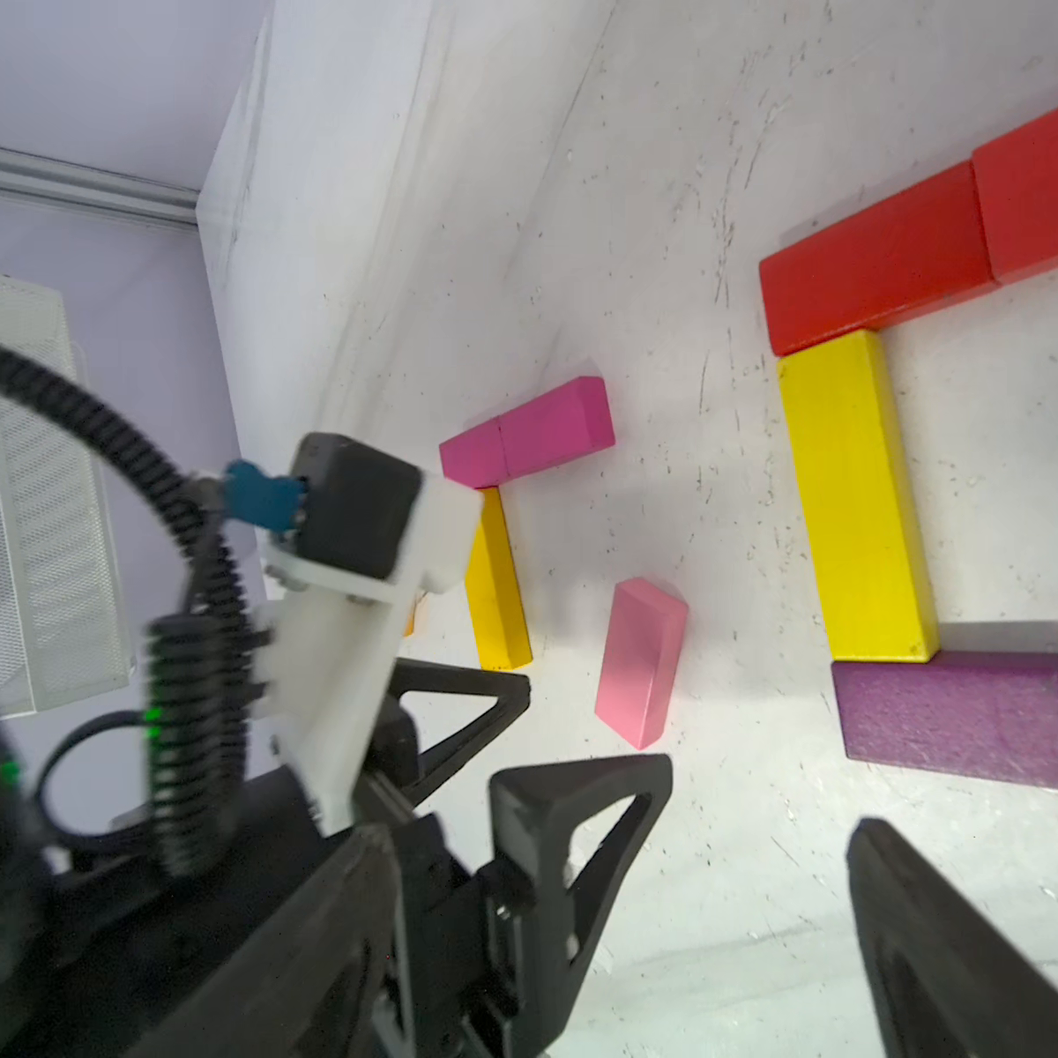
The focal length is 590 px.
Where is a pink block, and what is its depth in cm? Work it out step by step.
Location: (646, 622)
Endpoints: (626, 739), (654, 586)
Apparent size = √((654 - 626)² + (739 - 586)²) = 156 px
Actual size ≈ 6.6 cm
Distance = focal length · actual size / apparent size = 590 · 6.6 / 156 = 25.0 cm
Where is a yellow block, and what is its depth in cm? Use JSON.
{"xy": [834, 380], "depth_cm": 17.8}
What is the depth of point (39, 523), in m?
0.480
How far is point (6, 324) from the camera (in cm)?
48.0
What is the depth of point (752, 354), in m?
0.211
